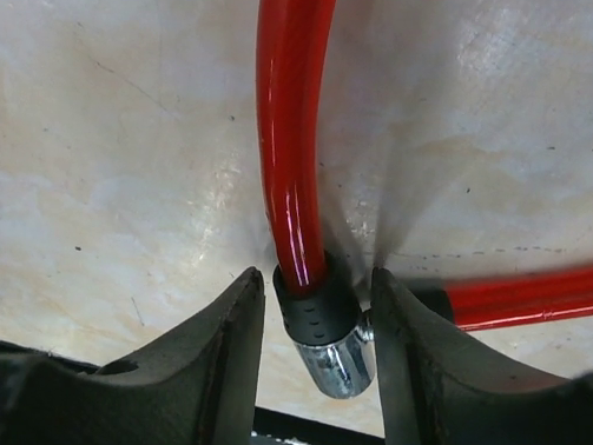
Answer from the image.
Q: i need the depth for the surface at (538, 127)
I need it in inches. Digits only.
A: 4.1
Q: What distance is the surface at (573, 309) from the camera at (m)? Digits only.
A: 0.138
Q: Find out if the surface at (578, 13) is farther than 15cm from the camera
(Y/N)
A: N
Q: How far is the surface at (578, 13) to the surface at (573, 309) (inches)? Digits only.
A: 3.5
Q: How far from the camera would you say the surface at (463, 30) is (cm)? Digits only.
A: 9.2
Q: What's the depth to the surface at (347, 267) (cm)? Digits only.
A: 15.0
